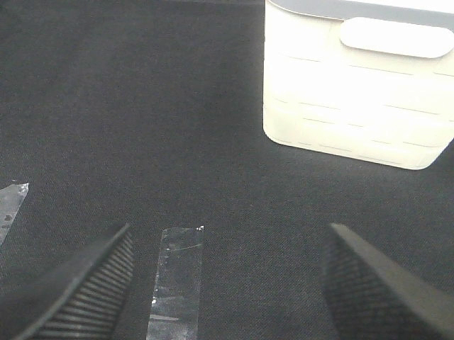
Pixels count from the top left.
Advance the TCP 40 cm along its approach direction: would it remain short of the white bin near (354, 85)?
No

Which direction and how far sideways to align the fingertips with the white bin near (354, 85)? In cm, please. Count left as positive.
-13

